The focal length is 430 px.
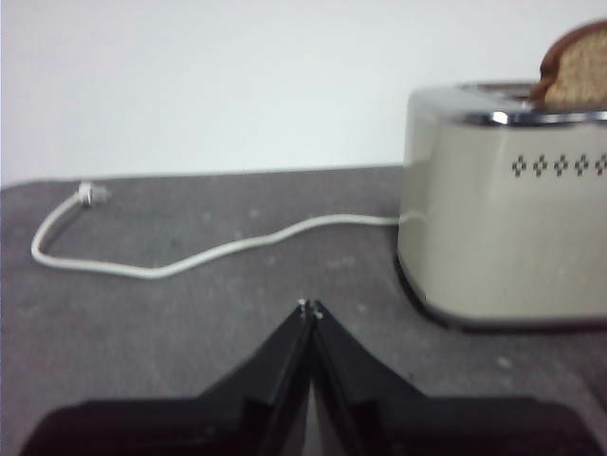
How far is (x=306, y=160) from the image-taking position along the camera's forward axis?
77.1 cm

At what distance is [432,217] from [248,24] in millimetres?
499

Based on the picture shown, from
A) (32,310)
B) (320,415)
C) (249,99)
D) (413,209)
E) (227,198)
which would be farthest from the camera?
(249,99)

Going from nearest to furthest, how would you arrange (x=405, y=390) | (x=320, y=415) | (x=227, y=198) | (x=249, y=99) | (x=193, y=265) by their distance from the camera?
(x=405, y=390) < (x=320, y=415) < (x=193, y=265) < (x=227, y=198) < (x=249, y=99)

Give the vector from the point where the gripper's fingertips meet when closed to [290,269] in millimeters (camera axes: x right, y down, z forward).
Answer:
(-21, 16, 319)

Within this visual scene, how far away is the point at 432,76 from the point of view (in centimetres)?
72.8

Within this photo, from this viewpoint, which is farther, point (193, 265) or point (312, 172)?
point (312, 172)

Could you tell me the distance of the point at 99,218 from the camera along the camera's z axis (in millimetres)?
584

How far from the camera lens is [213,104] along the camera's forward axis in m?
0.717

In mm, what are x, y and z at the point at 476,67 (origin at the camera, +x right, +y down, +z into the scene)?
(279, -270, 728)

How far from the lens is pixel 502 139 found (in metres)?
0.274

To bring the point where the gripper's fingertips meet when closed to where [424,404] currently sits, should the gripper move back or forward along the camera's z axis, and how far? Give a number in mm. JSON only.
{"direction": "back", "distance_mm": 76}

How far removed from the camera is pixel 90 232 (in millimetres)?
546

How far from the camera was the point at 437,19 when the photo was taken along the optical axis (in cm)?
69.0

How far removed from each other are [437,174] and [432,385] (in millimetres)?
149

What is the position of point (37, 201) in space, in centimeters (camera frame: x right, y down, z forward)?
(-41.0, -4.0, 65.0)

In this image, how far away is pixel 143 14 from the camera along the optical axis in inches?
25.71

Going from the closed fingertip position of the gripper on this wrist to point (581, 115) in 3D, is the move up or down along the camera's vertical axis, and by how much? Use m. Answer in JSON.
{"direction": "up", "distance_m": 0.096}

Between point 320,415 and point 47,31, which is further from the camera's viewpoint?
point 47,31

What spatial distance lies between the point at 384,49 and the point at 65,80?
509 millimetres

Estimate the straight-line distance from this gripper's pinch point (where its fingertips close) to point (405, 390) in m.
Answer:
0.053

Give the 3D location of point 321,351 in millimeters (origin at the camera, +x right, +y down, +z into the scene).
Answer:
(3, 28, 99)

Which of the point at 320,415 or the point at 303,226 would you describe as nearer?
the point at 320,415

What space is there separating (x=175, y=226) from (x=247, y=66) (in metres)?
0.303

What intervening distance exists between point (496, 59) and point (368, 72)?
8.52 inches

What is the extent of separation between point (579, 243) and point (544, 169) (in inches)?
2.57

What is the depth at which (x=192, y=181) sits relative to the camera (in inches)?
28.24
